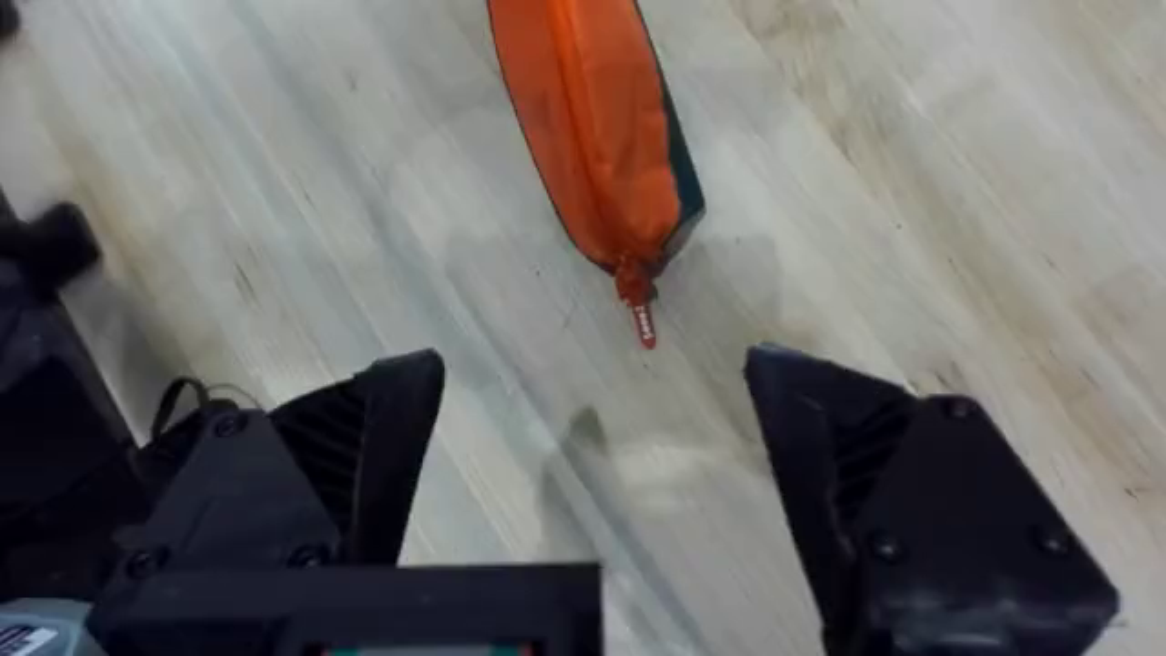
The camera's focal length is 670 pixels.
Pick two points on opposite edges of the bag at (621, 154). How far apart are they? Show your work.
True size ≈ 8.0 cm
Endpoints: (543, 183), (682, 133)
Size in the image = sqrt((682 - 543)^2 + (183 - 133)^2) = 148 px
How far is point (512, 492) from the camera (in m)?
0.384
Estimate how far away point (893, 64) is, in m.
0.372
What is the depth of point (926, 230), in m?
0.363
